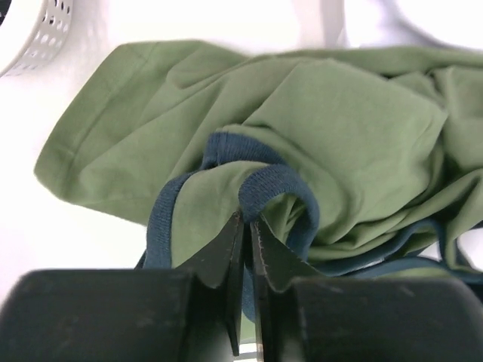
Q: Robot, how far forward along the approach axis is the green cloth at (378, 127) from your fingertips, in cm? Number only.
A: 4.1
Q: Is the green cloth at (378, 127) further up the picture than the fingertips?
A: yes
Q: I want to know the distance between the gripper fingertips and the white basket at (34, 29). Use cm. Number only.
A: 13.3
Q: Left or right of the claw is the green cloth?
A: right
